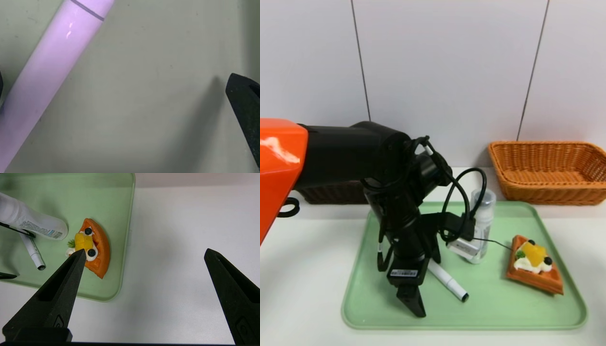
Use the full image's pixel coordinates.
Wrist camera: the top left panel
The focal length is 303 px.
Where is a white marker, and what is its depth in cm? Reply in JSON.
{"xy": [71, 28], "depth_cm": 10.7}
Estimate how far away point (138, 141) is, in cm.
14.4
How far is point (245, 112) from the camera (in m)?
0.108
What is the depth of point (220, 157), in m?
0.151
